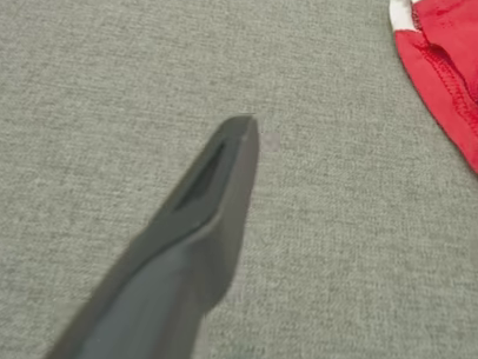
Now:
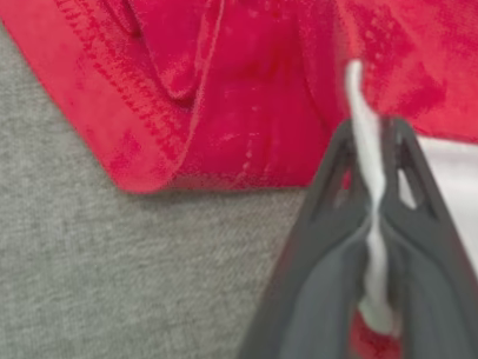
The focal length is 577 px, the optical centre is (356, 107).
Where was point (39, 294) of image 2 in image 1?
[436, 210]
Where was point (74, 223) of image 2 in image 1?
[451, 184]
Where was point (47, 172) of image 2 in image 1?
[436, 157]
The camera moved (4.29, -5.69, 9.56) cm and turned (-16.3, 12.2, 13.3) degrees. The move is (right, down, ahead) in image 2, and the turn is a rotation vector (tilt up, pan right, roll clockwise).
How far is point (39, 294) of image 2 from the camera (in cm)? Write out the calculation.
In image 1: (436, 210)
Lens distortion: small
With the camera's turn undone = (436, 210) rotated by (16.3, -12.2, -13.3) degrees = (315, 39)
Parallax in x = 315 − 39 = 276 px
Pixels from centre = 315 − 356 = -41 px
Depth = (focal length × move right − pixels from centre × move ahead) ÷ parallax = (577 × 4.29 − (-41) × 9.56) ÷ 276 = (2475.33 − (-391.96)) ÷ 276 = 2867.29 ÷ 276 = 10.4 cm
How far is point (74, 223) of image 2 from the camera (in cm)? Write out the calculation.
In image 1: (451, 184)
Lens distortion: small
With the camera's turn undone = (451, 184) rotated by (16.3, -12.2, -13.3) degrees = (324, 10)
Parallax in x = 324 − 74 = 250 px
Pixels from centre = 324 − 356 = -32 px
Depth = (focal length × move right − pixels from centre × move ahead) ÷ parallax = (577 × 4.29 − (-32) × 9.56) ÷ 250 = (2475.33 − (-305.92)) ÷ 250 = 2781.25 ÷ 250 = 11.1 cm
